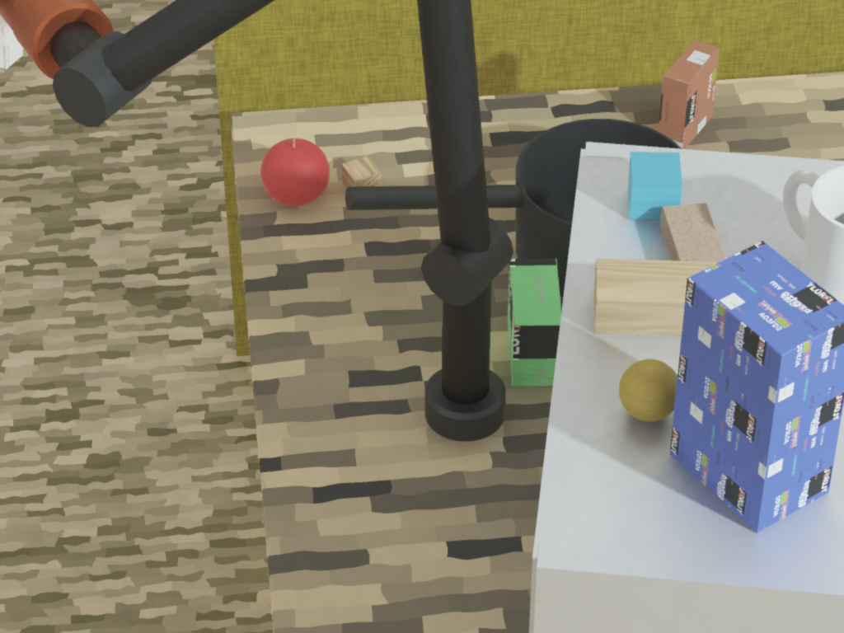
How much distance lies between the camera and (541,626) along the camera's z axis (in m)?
1.570

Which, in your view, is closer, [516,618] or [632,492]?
[632,492]

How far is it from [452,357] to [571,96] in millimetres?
523

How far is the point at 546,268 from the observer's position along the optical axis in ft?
7.135

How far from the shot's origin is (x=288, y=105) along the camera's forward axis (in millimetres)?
2836

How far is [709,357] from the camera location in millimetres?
1516

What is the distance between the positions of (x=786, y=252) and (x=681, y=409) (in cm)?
24.3

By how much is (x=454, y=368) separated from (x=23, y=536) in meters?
0.962

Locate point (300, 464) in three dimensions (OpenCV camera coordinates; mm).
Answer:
(-108, 131, 2096)

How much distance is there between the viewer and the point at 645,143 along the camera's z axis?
231.2cm

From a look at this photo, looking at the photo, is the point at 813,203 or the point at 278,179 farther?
the point at 278,179

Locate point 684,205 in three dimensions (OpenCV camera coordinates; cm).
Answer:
(19.7, -8.3, 177.3)

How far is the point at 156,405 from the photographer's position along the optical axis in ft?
9.943

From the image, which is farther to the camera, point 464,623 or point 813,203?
point 464,623

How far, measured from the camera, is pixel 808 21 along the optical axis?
2.838m

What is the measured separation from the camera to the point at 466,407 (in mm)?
2099

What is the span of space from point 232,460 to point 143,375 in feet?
0.650

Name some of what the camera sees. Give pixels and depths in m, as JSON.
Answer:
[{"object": "block", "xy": [360, 173], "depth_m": 2.354}]
